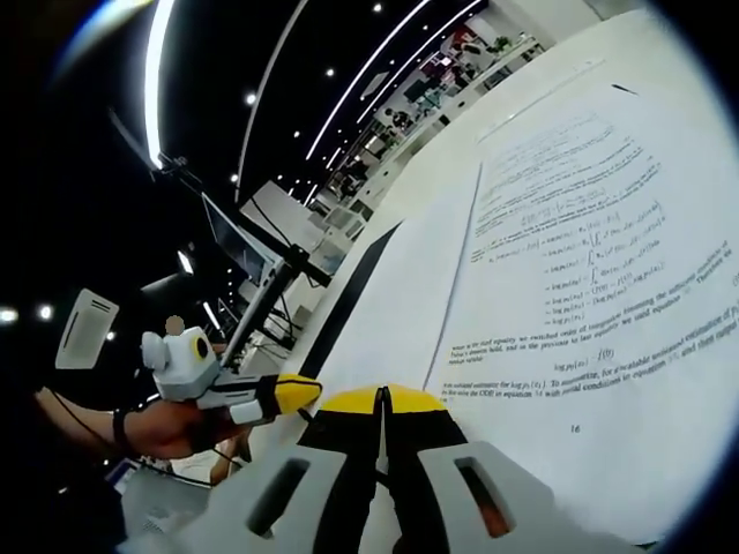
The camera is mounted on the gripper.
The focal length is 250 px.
Measured from the camera, the point at column 546, row 285 sits behind the point at column 508, row 462 by 3.9 cm.
As the crow flies, the point at column 546, row 285 to the point at column 477, row 143 is 34.8 cm.
The range from the camera to the point at column 277, row 208 is 441.2 cm.
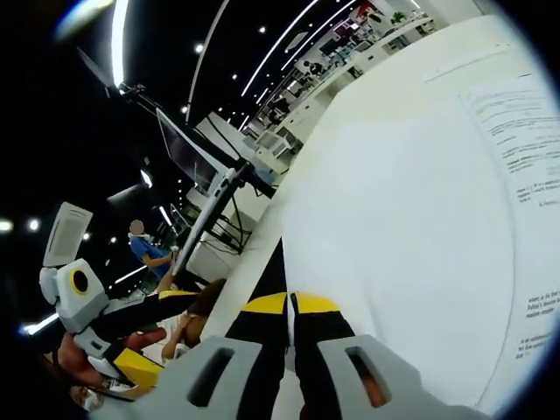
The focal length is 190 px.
Measured from the camera, the point at column 231, row 77 sits behind the point at column 180, row 213 by 247.4 cm.
As the crow flies, the point at column 419, row 276 to the point at column 279, row 132 is 328.3 cm.
The range from the camera to the point at column 216, row 179 is 42.8 cm.
